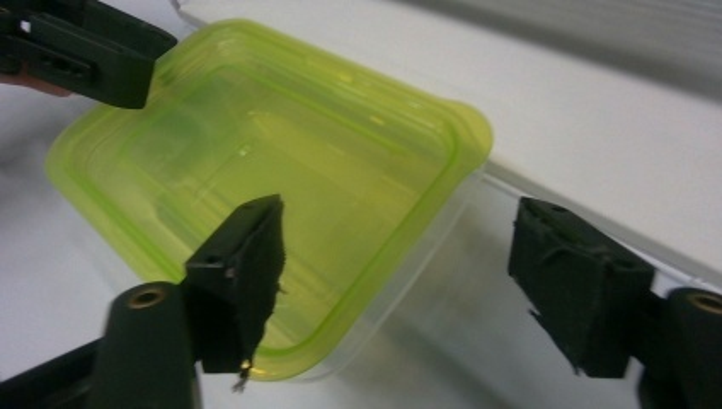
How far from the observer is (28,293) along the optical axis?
0.177m

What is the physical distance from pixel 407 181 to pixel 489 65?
7.7 centimetres

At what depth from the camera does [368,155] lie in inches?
7.46

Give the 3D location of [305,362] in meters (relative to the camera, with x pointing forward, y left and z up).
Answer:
(0.102, 0.015, -0.043)

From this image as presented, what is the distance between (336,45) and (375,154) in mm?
78

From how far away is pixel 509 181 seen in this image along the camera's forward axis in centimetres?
16.4

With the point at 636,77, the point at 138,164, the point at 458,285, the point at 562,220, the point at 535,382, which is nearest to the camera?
the point at 562,220

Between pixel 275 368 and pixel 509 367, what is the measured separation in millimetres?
85

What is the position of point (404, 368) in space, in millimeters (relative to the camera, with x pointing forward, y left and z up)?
(138, -16, -61)

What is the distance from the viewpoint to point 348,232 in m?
0.170

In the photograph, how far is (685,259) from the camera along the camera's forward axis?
0.430 feet

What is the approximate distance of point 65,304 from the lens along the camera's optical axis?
0.172 metres

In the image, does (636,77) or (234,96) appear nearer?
(636,77)

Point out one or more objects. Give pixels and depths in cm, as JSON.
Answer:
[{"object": "green-lidded container", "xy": [275, 171], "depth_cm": 19.3}]

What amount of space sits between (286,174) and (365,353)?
0.315 ft

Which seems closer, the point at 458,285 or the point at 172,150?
the point at 458,285

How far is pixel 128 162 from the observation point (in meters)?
0.202

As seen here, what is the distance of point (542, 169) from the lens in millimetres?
156
